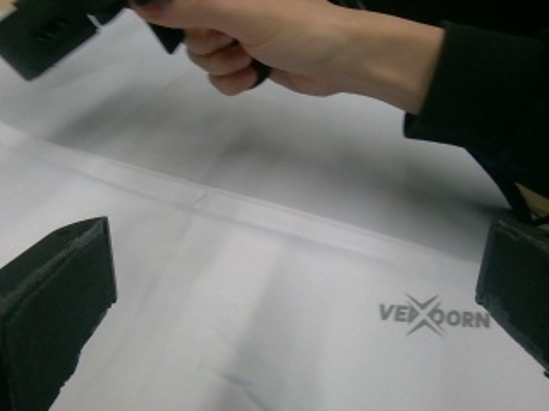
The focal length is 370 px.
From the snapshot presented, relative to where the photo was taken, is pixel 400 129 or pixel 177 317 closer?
pixel 177 317

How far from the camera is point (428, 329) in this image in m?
0.205

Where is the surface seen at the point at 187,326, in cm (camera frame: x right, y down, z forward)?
(-4.2, 5.8, 17.7)

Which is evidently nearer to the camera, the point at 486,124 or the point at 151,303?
the point at 151,303

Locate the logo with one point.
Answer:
[433,315]

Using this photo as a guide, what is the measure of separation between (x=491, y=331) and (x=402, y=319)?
54mm

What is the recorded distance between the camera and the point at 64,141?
0.245 metres

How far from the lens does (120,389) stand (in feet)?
0.498

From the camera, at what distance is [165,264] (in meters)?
0.197

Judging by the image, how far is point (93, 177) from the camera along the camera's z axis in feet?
0.753

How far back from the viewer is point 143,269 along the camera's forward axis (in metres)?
0.192

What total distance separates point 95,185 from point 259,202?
10.3cm

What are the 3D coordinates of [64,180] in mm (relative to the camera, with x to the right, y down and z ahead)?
(-129, -15, 222)

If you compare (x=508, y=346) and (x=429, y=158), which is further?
(x=429, y=158)

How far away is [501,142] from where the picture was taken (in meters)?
0.235

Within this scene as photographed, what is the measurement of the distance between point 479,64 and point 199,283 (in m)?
0.201

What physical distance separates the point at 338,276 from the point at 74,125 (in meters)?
0.208

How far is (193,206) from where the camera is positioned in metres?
0.230
